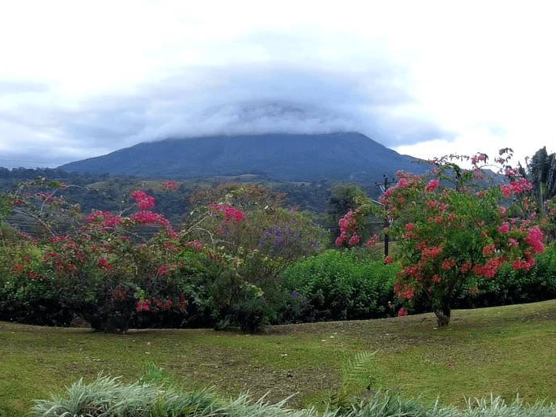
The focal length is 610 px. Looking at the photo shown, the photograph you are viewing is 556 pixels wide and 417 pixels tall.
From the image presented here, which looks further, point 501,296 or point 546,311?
point 501,296

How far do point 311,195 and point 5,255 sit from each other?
29.1m

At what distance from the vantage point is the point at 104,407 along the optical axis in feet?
12.5

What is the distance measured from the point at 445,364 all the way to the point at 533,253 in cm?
315

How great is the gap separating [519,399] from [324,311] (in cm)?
676

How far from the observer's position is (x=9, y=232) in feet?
28.4

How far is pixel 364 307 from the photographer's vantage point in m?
11.6

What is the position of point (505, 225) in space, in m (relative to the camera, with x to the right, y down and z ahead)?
(3.06, 0.24, 8.46)

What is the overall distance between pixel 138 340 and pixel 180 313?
1.89m

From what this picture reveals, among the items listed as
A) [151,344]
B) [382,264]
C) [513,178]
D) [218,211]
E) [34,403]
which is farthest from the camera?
[382,264]

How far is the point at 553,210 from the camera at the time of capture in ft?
44.9

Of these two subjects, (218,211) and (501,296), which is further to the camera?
(501,296)

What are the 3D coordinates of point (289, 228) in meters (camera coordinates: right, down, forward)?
(0.19, 0.36, 10.75)

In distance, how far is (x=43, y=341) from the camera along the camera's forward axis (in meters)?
7.67

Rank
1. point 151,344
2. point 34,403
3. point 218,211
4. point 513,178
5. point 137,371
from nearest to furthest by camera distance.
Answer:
point 34,403, point 137,371, point 151,344, point 218,211, point 513,178

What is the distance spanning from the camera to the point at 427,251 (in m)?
8.52

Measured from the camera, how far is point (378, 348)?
7687 mm

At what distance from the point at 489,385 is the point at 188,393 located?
314cm

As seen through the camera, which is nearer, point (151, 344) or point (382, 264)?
point (151, 344)

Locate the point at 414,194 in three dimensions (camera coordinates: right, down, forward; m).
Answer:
(2.04, -0.21, 9.32)

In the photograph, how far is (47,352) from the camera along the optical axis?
6911mm

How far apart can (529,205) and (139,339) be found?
26.8 ft

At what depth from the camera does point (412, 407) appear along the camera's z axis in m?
4.07
